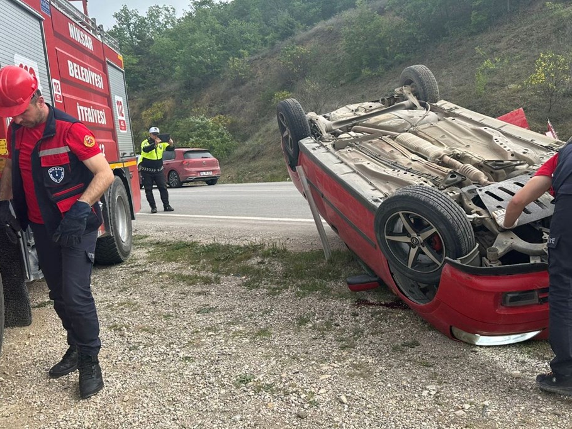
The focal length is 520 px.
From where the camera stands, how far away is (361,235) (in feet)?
12.2

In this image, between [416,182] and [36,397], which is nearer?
[36,397]

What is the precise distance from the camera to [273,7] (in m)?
49.4

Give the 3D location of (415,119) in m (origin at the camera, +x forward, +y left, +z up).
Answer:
(5.03, -1.26, 0.93)

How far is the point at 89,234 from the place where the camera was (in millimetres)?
2972

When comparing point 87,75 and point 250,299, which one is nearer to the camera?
point 250,299

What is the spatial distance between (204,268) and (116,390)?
251 centimetres

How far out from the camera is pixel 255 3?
1999 inches

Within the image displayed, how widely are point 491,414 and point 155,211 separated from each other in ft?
29.5

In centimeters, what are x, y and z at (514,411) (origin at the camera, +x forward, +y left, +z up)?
(239, -107, -92)

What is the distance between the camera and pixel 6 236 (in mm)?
3398

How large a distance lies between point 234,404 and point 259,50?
41.0 m

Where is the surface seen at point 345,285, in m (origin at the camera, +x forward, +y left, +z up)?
(4.34, -0.50, -0.60)

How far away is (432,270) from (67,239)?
6.51 feet

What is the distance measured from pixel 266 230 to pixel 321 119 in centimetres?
229

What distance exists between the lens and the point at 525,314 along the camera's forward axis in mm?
2689

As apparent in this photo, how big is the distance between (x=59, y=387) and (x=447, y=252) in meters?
2.30

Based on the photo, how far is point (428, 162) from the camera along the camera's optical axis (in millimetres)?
4074

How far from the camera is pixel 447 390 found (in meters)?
2.63

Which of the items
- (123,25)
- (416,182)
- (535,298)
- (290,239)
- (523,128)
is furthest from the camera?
(123,25)

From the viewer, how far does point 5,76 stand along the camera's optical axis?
275 cm

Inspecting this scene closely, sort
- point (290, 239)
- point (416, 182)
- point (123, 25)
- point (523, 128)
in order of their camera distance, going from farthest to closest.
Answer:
point (123, 25)
point (290, 239)
point (523, 128)
point (416, 182)

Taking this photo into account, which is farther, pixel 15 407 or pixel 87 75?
pixel 87 75
